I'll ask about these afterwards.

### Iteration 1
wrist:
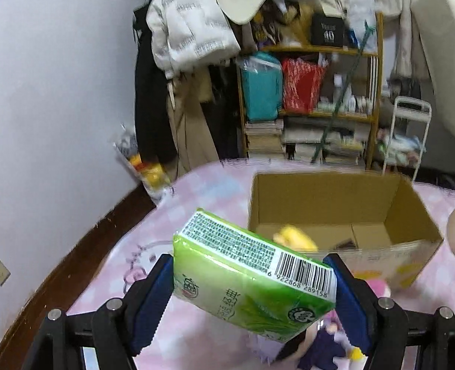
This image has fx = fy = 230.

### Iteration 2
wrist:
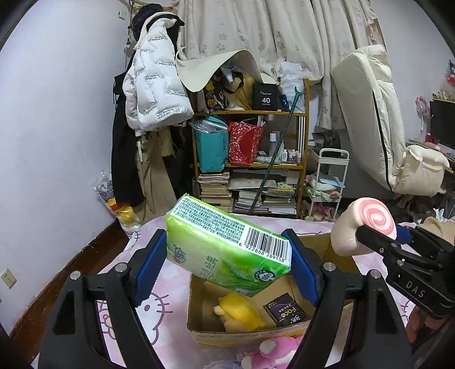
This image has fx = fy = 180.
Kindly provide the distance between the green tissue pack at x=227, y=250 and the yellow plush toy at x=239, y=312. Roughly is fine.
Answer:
6 in
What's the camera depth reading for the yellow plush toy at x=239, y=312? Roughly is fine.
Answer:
7 in
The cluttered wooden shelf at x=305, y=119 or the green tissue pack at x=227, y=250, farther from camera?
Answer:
the cluttered wooden shelf
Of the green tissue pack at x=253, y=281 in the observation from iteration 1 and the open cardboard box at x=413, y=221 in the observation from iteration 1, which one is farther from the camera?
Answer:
the open cardboard box
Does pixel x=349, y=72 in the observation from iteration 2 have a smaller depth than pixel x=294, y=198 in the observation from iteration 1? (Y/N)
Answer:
N
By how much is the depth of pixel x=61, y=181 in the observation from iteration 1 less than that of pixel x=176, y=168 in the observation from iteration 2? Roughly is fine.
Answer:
11 in
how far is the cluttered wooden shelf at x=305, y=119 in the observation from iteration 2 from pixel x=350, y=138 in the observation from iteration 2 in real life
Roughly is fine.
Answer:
15 in
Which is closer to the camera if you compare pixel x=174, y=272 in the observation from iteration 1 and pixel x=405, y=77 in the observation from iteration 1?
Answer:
pixel x=174, y=272 in the observation from iteration 1
